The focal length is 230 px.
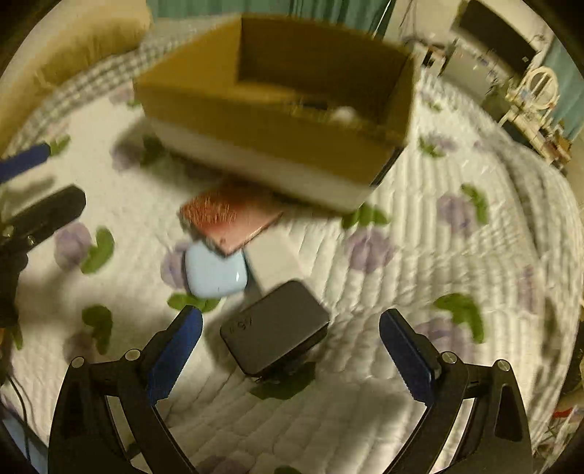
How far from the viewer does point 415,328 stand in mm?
121

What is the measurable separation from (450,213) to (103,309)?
0.327 m

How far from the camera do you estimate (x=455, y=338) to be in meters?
0.102

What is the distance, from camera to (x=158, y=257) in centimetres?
17.4

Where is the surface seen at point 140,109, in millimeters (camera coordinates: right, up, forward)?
(-201, 180, 207)

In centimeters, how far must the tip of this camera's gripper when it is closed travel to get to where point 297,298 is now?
1.2

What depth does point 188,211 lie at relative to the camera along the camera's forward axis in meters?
0.181

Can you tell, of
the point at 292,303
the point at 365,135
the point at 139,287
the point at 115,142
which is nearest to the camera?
the point at 365,135

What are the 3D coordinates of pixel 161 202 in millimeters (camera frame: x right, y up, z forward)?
(-127, 41, 191)

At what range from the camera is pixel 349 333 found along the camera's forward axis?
14.8 centimetres

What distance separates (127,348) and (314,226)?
0.639ft

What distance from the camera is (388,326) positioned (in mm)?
94

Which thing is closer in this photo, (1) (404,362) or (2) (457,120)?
(1) (404,362)

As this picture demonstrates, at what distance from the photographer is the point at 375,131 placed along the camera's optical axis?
104mm

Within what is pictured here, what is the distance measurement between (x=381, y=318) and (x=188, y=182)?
20.9 centimetres

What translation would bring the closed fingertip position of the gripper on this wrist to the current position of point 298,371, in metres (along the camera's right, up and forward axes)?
(0.004, -0.047, 0.002)

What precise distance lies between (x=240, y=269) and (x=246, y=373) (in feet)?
0.267

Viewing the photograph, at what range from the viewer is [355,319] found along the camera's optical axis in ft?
0.521

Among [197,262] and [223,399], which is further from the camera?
[197,262]

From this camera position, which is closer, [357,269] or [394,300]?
[394,300]

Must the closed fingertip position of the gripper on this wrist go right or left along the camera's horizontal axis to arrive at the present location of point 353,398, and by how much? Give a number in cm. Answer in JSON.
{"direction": "right", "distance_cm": 3.3}

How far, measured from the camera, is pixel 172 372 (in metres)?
0.069

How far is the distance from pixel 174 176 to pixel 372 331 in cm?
23.0

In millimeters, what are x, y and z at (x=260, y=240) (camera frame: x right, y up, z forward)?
(-25, 4, 181)

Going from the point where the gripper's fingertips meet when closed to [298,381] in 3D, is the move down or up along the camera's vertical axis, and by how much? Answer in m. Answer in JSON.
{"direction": "down", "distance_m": 0.050}

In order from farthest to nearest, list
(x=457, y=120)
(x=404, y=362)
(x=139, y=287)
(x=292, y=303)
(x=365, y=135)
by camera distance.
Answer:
(x=457, y=120) > (x=139, y=287) > (x=292, y=303) > (x=365, y=135) > (x=404, y=362)

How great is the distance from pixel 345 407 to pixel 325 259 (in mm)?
123
